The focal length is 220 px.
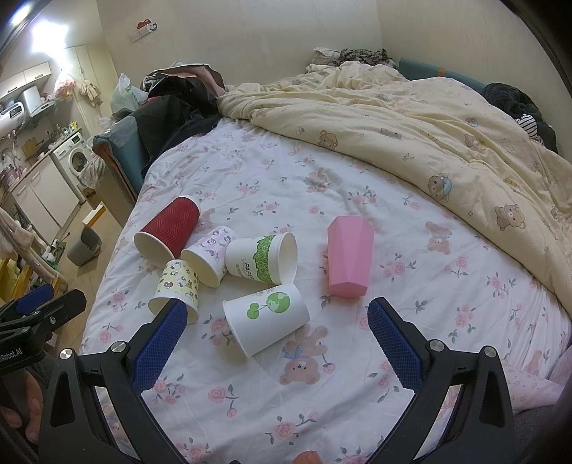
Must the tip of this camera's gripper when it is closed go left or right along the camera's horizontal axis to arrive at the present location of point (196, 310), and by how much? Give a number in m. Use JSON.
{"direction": "left", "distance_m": 0.101}

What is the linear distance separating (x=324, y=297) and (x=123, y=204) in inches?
38.00

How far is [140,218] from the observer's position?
43.1cm

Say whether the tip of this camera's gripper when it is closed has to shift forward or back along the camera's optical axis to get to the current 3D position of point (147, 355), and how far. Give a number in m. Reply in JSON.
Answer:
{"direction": "back", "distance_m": 0.063}

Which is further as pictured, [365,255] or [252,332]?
[365,255]

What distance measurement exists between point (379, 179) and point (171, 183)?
1.638ft

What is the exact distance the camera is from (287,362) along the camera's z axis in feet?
0.720

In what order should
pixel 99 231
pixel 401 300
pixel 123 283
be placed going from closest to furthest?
pixel 401 300 → pixel 123 283 → pixel 99 231

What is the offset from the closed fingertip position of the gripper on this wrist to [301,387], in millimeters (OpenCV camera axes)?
(25, 123, 65)

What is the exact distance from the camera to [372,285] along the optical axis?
268 mm

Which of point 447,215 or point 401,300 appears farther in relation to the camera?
point 447,215

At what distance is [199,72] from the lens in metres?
0.949

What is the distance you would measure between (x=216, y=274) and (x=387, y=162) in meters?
0.376

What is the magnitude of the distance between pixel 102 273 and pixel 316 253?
136.7 centimetres

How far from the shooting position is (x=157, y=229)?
1.010ft

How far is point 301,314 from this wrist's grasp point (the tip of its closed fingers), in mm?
106

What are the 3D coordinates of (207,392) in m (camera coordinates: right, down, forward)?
(-0.082, 0.182, 0.202)

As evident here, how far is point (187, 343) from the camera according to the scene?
25.1cm

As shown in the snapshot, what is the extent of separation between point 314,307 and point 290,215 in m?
0.179

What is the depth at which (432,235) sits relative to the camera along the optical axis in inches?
11.25

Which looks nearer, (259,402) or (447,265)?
(259,402)

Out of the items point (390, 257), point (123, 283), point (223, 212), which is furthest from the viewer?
point (223, 212)

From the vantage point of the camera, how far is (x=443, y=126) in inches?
16.10

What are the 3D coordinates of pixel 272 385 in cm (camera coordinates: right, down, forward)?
(-0.5, 16.2, 20.2)

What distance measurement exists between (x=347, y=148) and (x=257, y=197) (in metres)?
0.232

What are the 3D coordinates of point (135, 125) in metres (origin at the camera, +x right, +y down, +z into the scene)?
(-0.450, -0.357, 0.524)

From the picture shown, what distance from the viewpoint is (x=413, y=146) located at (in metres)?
0.359
